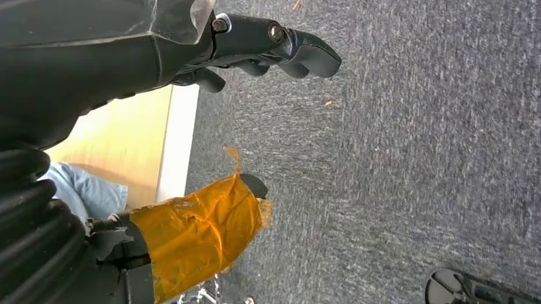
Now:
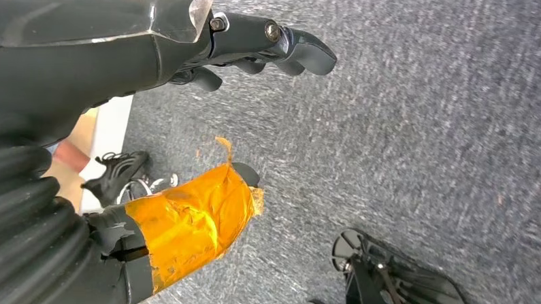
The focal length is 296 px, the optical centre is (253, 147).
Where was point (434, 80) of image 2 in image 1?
[504, 80]
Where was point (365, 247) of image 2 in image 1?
[469, 289]
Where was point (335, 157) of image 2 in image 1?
[404, 186]
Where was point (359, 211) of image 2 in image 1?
[449, 245]
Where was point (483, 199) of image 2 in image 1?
out of view
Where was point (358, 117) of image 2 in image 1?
[421, 138]
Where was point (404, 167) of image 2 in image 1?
[494, 183]
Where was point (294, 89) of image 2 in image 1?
[345, 124]
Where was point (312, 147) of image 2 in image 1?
[375, 179]
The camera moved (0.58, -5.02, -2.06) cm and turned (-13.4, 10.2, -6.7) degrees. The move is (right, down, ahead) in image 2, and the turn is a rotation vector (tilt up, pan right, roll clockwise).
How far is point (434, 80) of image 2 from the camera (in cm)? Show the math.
Match in image 1: (504, 80)
Lens distortion: small
With the camera's turn undone = (504, 80) rotated by (13.4, -10.2, 6.7) degrees = (447, 42)
Disparity in y = 42 - 80 = -38 px
Pixels from centre = 42 - 147 = -105 px
Depth = (focal length × move down - pixels from centre × move ahead) / disparity = (296 × (-5.02) - (-105) × (-2.06)) / (-38) = (-1485.92 - 216.3) / (-38) = -1702.22 / (-38) = 44.8 cm
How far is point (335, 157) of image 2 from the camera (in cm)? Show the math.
Match in image 1: (404, 186)
Lens distortion: small
With the camera's turn undone = (404, 186) rotated by (13.4, -10.2, 6.7) degrees = (340, 129)
Disparity in y = 129 - 157 = -28 px
Pixels from centre = 129 - 147 = -18 px
Depth = (focal length × move down - pixels from centre × move ahead) / disparity = (296 × (-5.02) - (-18) × (-2.06)) / (-28) = (-1485.92 - 37.08) / (-28) = -1523 / (-28) = 54.4 cm
